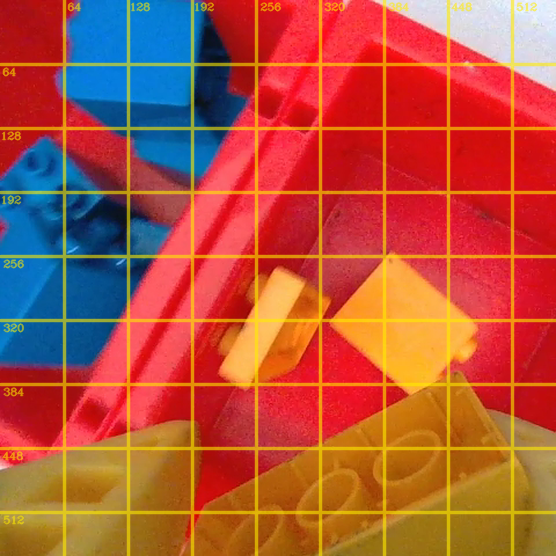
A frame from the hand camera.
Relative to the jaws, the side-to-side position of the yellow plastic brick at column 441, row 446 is 18 millimetres to the right.
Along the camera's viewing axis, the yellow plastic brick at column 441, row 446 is 74 millimetres out.
